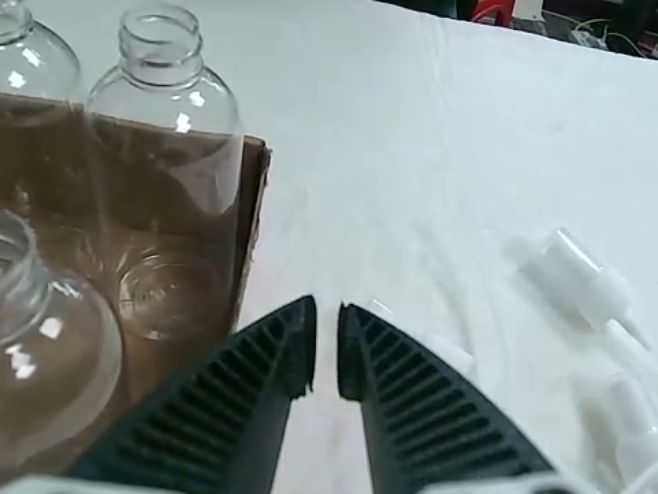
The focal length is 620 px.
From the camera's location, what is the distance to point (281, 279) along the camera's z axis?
0.242m

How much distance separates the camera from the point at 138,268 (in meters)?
0.202

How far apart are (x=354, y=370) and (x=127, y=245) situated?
93 millimetres

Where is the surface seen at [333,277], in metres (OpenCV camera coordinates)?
(0.002, 0.012, 0.247)

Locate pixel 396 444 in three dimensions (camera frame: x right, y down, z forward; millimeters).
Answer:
(10, 29, 94)

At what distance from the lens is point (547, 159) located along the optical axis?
12.57 inches

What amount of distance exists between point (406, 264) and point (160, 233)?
112 mm

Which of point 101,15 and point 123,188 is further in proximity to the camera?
point 101,15

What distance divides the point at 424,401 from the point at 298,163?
0.646 ft

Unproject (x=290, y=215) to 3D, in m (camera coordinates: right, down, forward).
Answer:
(-0.016, -0.014, 0.265)

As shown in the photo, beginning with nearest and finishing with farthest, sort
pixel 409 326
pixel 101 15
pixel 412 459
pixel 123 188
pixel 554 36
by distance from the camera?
pixel 412 459
pixel 123 188
pixel 409 326
pixel 101 15
pixel 554 36

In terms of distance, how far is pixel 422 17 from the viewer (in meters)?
0.391

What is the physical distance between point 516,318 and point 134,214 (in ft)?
0.507

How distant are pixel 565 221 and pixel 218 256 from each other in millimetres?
177

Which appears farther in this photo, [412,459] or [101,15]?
[101,15]

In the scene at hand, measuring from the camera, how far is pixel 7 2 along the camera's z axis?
14.4cm

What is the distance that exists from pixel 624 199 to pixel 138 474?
289mm

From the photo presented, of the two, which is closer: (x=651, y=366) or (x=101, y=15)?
(x=651, y=366)

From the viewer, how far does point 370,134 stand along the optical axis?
12.13 inches

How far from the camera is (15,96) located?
0.155 m

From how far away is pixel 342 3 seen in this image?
15.13 inches

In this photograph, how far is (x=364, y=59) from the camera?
1.150ft

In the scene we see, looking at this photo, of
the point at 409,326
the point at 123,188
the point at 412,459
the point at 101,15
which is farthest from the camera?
the point at 101,15
